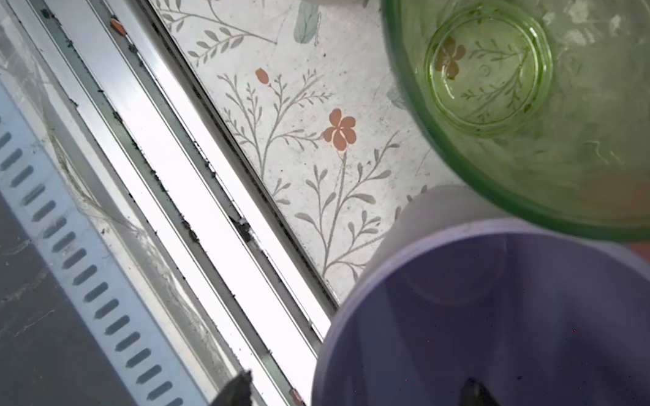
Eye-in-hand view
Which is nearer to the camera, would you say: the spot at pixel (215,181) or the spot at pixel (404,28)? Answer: the spot at pixel (404,28)
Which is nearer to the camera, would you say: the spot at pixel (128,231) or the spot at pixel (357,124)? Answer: the spot at pixel (357,124)
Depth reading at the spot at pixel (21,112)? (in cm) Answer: 24.9 cm
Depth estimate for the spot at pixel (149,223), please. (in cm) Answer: 24.7 cm
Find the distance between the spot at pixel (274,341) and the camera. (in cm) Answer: 24.2 cm
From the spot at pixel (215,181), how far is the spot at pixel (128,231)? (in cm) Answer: 5.7 cm
